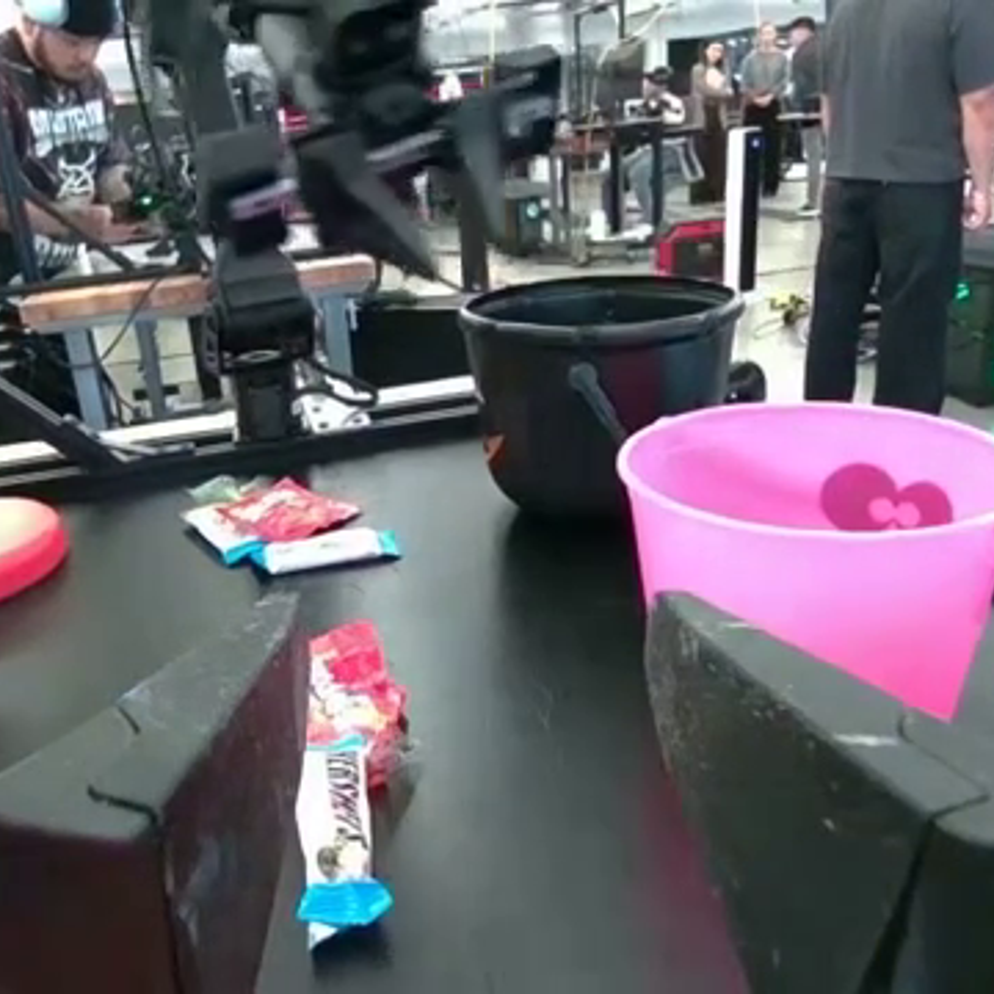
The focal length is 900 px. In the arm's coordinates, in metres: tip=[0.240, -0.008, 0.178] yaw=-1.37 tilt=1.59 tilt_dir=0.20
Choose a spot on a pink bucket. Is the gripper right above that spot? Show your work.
Pink bucket: at (826, 473)
Where the gripper would land: below the image
Offset right in the image ≈ 0.178 m
Offset up in the image ≈ 0.288 m
Image right, in the arm's axes = (cos(yaw), sin(yaw)) = (cos(-1.37), sin(-1.37)) = (0.199, -0.980)
Image up, in the arm's axes = (-sin(yaw), cos(yaw)) = (0.980, 0.199)
Move = offset right × image right + offset up × image up = 0.178 × (0.199, -0.980) + 0.288 × (0.980, 0.199) = (0.318, -0.117) m
New position = tip + move = (0.240, -0.008) + (0.318, -0.117) = (0.558, -0.125) m
Distance to move = √(0.318² + (-0.117)²) = 0.339 m
Lined up (within 0.02 m)? 0.339 ≥ 0.02, so no
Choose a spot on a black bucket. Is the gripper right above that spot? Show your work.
Black bucket: at (600, 349)
Where the gripper would land: below the image
Offset right in the image ≈ 0.100 m
Offset up in the image ≈ 0.398 m
Image right, in the arm's axes = (cos(yaw), sin(yaw)) = (cos(-1.37), sin(-1.37)) = (0.199, -0.980)
Image up, in the arm's axes = (-sin(yaw), cos(yaw)) = (0.980, 0.199)
Move = offset right × image right + offset up × image up = 0.100 × (0.199, -0.980) + 0.398 × (0.980, 0.199) = (0.410, -0.019) m
New position = tip + move = (0.240, -0.008) + (0.410, -0.019) = (0.650, -0.027) m
Distance to move = √(0.410² + (-0.019)²) = 0.410 m
Lined up (within 0.02 m)? 0.410 ≥ 0.02, so no
